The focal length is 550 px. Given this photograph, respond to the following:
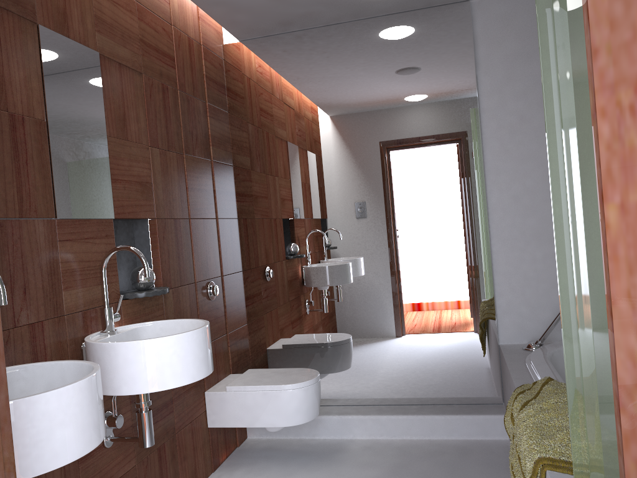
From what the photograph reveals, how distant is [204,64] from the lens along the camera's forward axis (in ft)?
9.94

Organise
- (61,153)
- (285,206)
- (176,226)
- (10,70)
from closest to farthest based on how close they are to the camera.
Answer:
(10,70) → (61,153) → (176,226) → (285,206)

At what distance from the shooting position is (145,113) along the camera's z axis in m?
2.41

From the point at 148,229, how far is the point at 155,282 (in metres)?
0.23

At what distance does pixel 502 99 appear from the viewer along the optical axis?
2964mm

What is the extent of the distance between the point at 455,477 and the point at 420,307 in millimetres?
916

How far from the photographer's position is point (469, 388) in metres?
3.04

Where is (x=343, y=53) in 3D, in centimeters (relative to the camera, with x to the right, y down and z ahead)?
(14, -106, 314)

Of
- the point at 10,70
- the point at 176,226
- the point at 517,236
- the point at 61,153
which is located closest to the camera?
the point at 10,70

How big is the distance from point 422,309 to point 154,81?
182 centimetres

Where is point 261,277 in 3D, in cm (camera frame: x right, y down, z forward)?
(-34, 23, 330)

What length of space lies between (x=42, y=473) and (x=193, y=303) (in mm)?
1546

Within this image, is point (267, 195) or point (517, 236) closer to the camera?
point (517, 236)

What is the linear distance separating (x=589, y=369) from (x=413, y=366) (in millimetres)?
1987

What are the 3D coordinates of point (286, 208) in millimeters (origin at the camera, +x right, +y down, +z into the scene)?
(-188, -178, 3246)

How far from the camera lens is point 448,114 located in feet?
9.87

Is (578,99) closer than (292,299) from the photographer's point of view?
Yes

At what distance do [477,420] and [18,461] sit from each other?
7.61ft

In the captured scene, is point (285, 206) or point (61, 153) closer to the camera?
point (61, 153)

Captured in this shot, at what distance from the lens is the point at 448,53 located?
2999mm

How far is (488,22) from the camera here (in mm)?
2965

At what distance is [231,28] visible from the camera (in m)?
3.09

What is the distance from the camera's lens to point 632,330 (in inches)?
15.0
